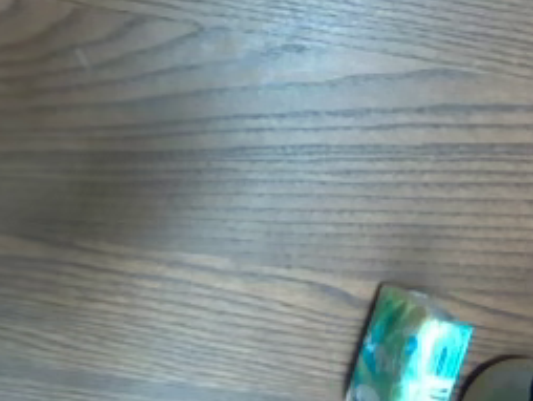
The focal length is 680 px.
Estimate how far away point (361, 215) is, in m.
0.368
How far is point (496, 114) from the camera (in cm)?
36.6
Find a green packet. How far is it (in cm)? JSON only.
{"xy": [412, 349], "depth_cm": 32.5}
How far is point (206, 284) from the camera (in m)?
0.367
